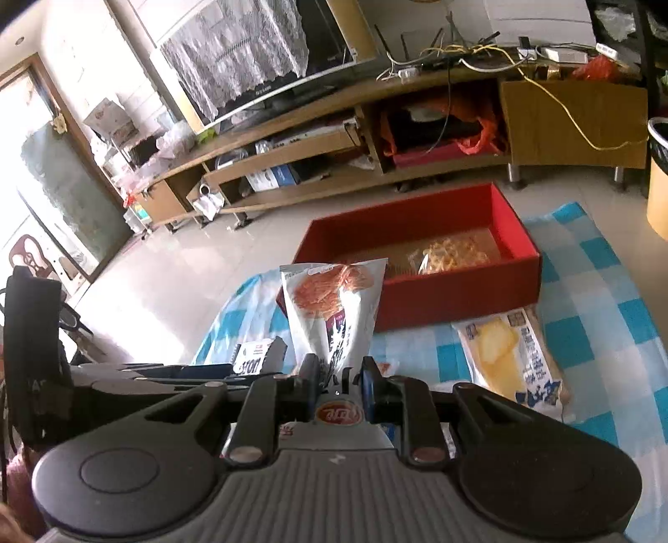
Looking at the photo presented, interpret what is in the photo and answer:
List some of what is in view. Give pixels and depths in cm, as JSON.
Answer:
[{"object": "white shredded-snack bag", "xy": [331, 311], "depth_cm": 15.5}, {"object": "yellow cake pack", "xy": [513, 363], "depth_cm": 24.3}]

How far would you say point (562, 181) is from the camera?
753mm

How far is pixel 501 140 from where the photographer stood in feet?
2.390

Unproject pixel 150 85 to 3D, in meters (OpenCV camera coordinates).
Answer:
(-1.029, -1.136, 1.206)

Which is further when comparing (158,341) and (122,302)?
(122,302)

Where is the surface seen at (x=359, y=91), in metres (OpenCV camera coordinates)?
(0.066, -0.584, 0.780)

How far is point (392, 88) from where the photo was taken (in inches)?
27.17

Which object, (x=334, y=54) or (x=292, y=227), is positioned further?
(x=292, y=227)

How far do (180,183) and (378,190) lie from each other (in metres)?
1.012

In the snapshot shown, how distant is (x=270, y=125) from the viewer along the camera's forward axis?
0.892 meters

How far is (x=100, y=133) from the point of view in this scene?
1314 millimetres

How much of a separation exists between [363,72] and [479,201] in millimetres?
940

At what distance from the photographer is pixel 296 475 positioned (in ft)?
0.166

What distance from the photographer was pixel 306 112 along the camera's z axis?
2.707 ft

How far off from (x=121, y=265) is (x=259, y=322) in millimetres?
2154

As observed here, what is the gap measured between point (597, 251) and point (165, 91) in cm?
187.8

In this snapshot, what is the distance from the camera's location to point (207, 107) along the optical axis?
1.081m

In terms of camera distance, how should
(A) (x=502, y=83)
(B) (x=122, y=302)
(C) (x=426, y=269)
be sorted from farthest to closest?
(B) (x=122, y=302)
(A) (x=502, y=83)
(C) (x=426, y=269)
